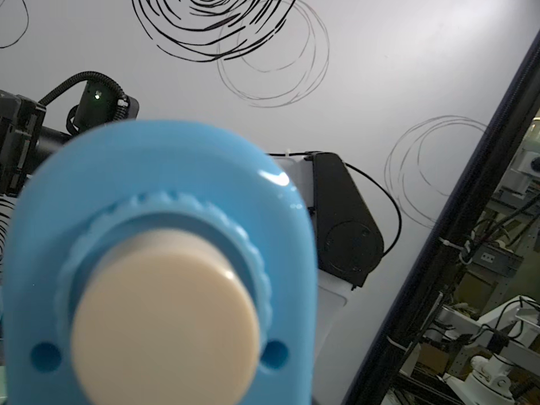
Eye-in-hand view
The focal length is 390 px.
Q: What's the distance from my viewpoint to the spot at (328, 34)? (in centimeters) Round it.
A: Approx. 74 centimeters.
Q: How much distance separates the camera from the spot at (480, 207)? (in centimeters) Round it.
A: Approx. 80 centimeters.
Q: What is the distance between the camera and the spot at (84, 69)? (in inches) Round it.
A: Approx. 27 inches.
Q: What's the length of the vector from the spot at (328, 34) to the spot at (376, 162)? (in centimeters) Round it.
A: Approx. 24 centimeters.
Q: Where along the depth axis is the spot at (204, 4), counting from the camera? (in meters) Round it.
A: Approx. 0.71 meters.
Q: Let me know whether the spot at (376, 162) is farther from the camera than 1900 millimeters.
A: No.
